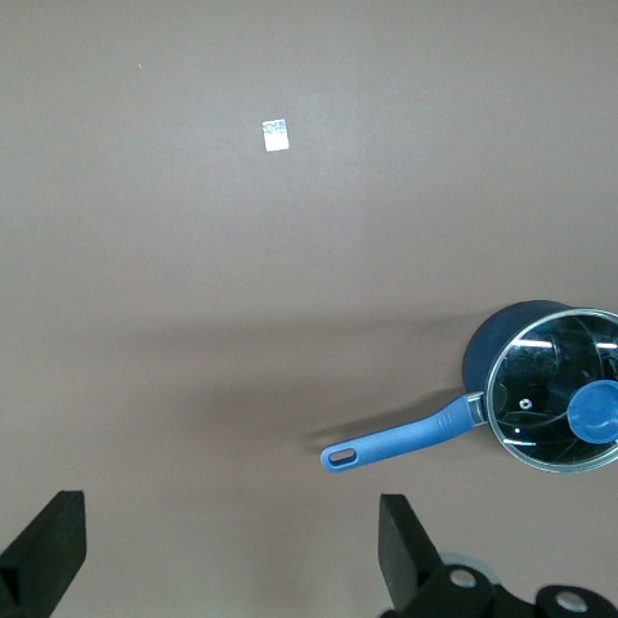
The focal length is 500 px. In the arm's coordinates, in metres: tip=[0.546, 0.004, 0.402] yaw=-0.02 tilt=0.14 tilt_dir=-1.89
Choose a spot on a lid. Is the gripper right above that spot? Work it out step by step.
Lid: pixel (574, 385)
Going straight down, the gripper lands at: (270, 290)
Offset right in the image ≈ 0.293 m
Offset up in the image ≈ -0.080 m
Image right, in the arm's axes = (cos(yaw), sin(yaw)) = (cos(-0.02), sin(-0.02)) = (1.000, -0.020)
Image up, in the arm's axes = (-sin(yaw), cos(yaw)) = (0.020, 1.000)
Move = offset right × image right + offset up × image up = 0.293 × (1.000, -0.020) + (-0.080) × (0.020, 1.000) = (0.291, -0.086) m
New position = tip + move = (0.546, 0.004) + (0.291, -0.086) = (0.837, -0.082) m
Length of the move = √(0.291² + (-0.086)²) = 0.303 m
Lined up (within 0.02 m)? 0.303 ≥ 0.02, so no
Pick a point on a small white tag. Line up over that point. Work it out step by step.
Small white tag: pixel (274, 129)
Going straight down, the gripper lands at: (270, 290)
Offset right in the image ≈ 0.009 m
Offset up in the image ≈ 0.173 m
Image right, in the arm's axes = (cos(yaw), sin(yaw)) = (cos(-0.02), sin(-0.02)) = (1.000, -0.020)
Image up, in the arm's axes = (-sin(yaw), cos(yaw)) = (0.020, 1.000)
Move = offset right × image right + offset up × image up = 0.009 × (1.000, -0.020) + 0.173 × (0.020, 1.000) = (0.012, 0.173) m
New position = tip + move = (0.546, 0.004) + (0.012, 0.173) = (0.558, 0.177) m
Length of the move = √(0.012² + 0.173²) = 0.173 m
Already lined up (within 0.02 m)? 0.173 ≥ 0.02, so no
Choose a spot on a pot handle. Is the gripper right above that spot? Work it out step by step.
Pot handle: pixel (462, 412)
Going straight down, the gripper lands at: (270, 290)
Offset right in the image ≈ 0.194 m
Offset up in the image ≈ -0.114 m
Image right, in the arm's axes = (cos(yaw), sin(yaw)) = (cos(-0.02), sin(-0.02)) = (1.000, -0.020)
Image up, in the arm's axes = (-sin(yaw), cos(yaw)) = (0.020, 1.000)
Move = offset right × image right + offset up × image up = 0.194 × (1.000, -0.020) + (-0.114) × (0.020, 1.000) = (0.192, -0.118) m
New position = tip + move = (0.546, 0.004) + (0.192, -0.118) = (0.738, -0.114) m
Length of the move = √(0.192² + (-0.118)²) = 0.225 m
Lined up (within 0.02 m)? 0.225 ≥ 0.02, so no
